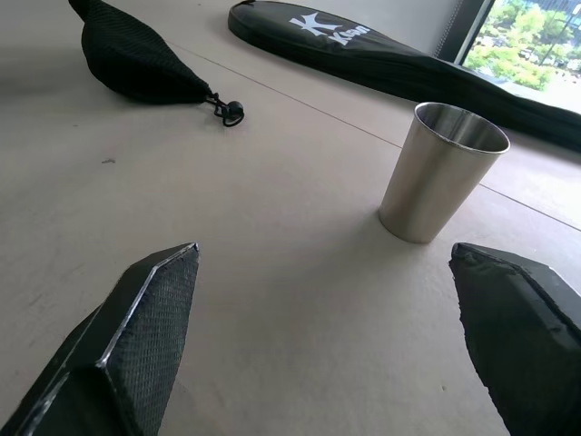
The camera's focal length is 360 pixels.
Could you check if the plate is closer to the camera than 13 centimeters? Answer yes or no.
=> I can't find the plate in this picture.
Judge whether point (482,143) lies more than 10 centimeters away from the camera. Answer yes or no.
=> Yes
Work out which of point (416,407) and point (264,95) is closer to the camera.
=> Point (416,407) is closer.
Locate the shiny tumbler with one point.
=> (442,170)
